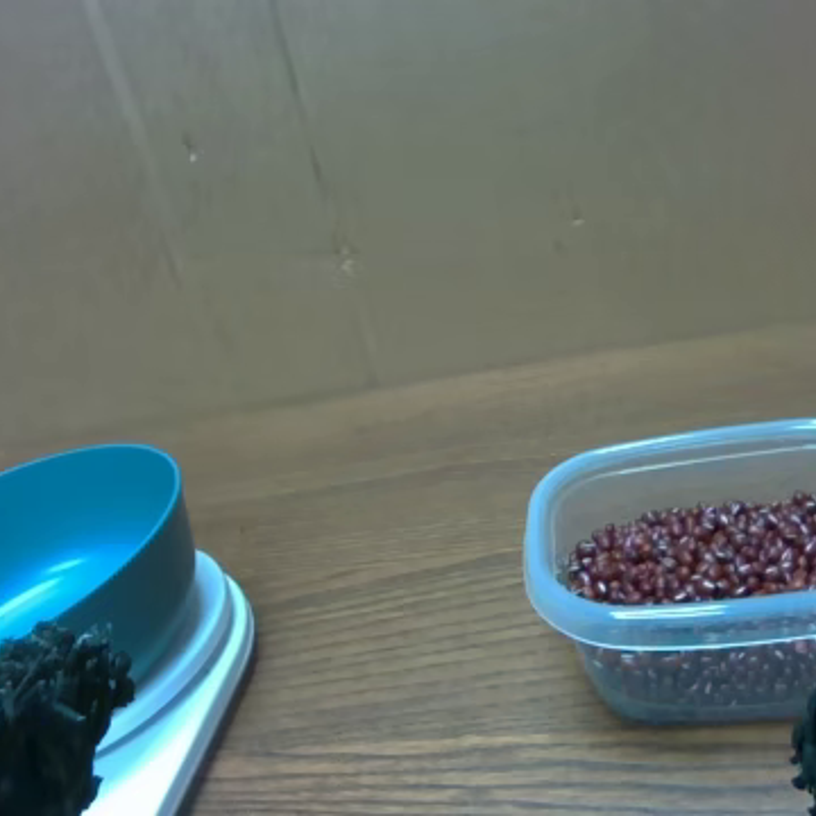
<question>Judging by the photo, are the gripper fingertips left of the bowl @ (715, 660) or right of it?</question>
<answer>left</answer>
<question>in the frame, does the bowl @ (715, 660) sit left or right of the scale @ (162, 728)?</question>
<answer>right</answer>
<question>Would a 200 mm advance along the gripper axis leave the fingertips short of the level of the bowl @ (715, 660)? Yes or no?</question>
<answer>no</answer>
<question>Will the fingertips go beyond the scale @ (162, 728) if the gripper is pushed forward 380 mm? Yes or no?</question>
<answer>yes</answer>
